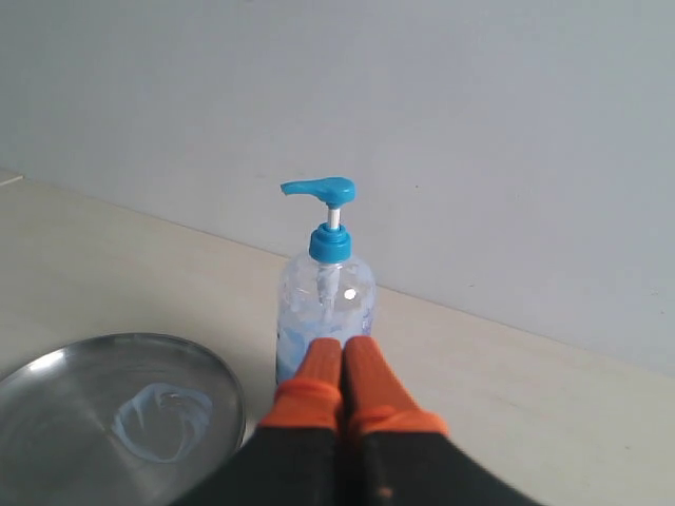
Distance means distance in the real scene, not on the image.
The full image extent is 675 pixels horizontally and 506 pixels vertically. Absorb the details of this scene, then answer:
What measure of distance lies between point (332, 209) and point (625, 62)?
1.098ft

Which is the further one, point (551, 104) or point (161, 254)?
point (161, 254)

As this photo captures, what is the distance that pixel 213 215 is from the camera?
2.841ft

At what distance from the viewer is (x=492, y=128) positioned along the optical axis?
59.9 cm

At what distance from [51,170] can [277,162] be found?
528 mm

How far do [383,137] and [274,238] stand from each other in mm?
261

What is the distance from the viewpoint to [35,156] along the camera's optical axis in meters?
1.015

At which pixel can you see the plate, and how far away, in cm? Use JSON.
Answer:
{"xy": [63, 423], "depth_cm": 51.9}

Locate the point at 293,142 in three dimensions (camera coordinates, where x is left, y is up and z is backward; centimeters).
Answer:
(5.9, 12.7, -73.1)

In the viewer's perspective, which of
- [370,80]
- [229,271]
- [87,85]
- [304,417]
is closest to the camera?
[304,417]

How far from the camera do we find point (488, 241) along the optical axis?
0.664m

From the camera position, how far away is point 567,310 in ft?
2.153

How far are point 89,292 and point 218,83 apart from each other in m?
0.341

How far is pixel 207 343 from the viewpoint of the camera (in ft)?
2.090

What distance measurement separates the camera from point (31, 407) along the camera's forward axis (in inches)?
20.94

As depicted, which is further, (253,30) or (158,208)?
(158,208)

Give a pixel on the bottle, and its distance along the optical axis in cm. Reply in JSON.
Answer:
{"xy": [325, 306], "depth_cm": 43.3}

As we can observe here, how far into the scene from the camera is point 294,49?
2.188 ft

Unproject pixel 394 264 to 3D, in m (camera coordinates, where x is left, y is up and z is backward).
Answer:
(-0.085, -0.044, -0.744)
